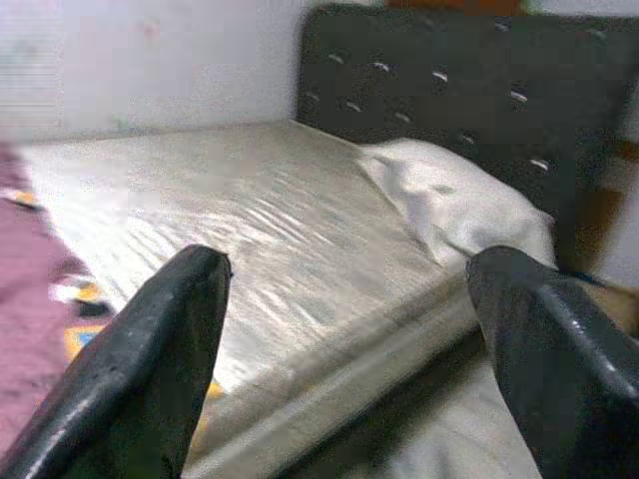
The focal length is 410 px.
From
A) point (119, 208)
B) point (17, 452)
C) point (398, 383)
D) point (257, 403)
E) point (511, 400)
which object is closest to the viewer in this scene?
point (17, 452)

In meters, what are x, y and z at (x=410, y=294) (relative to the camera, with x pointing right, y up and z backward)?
(0.183, -0.121, -0.820)

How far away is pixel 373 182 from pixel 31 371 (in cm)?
107.9

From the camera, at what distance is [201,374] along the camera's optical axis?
8.2 cm

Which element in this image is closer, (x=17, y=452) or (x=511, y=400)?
(x=17, y=452)

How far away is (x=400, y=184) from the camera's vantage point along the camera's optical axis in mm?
1142

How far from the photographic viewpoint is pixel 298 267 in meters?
0.863

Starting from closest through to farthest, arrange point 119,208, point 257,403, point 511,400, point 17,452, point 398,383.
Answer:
1. point 17,452
2. point 511,400
3. point 257,403
4. point 398,383
5. point 119,208

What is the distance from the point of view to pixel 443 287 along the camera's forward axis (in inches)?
34.38

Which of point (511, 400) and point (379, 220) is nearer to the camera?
point (511, 400)

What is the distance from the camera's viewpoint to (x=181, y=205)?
107.5 cm

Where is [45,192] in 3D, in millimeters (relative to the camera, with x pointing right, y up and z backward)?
(-721, 112, -1070)

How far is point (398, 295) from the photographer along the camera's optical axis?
0.812 meters

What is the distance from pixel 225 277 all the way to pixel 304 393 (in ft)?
1.926

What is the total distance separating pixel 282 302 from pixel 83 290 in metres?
0.343

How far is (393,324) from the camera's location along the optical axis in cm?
76.9

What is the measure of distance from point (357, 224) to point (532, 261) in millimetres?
999

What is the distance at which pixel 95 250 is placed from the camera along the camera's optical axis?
84.1 cm

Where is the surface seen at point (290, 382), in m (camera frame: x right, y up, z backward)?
(-0.045, -0.225, -0.618)

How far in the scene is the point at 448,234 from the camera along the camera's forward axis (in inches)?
38.05

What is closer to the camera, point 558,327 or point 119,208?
point 558,327

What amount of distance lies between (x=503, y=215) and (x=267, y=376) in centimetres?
70.0

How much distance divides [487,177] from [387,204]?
0.286m
